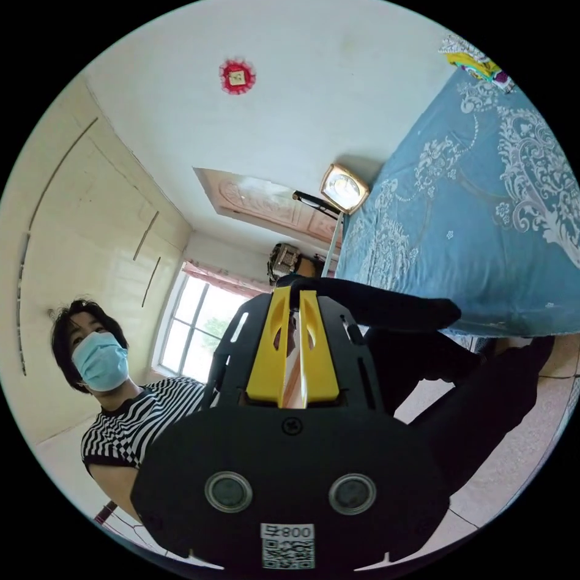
> Point (197,333) nearer to the lens than point (243,225)?
A: Yes
B: No
B
> how far away is point (181,249) from point (352,237)
A: 13.5 ft
B: 6.7 ft
A
> From this vantage point, how far off is point (352,237)?
A: 2.8 ft
B: 4.6 ft
B
